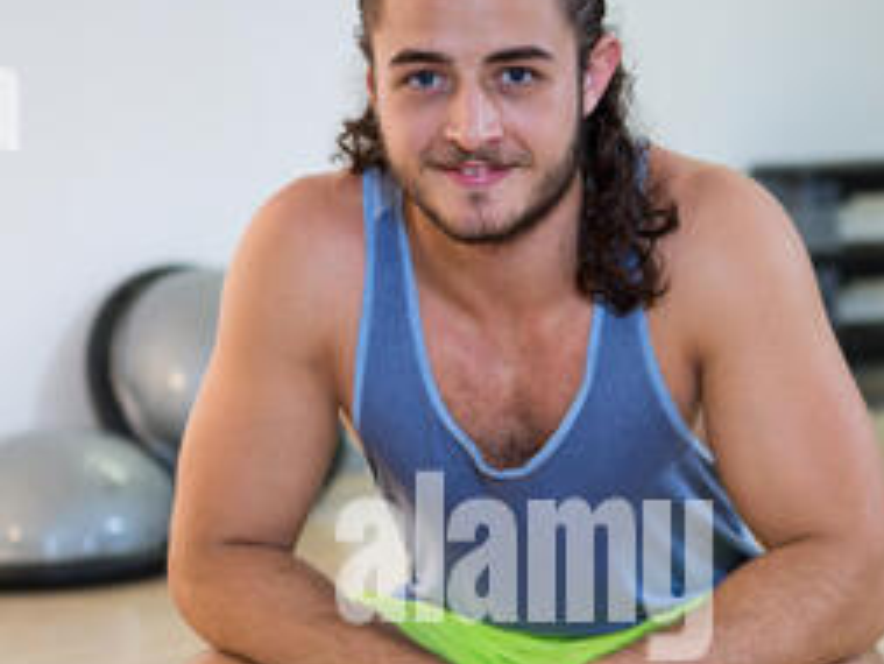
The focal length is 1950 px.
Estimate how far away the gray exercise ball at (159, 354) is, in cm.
368.6
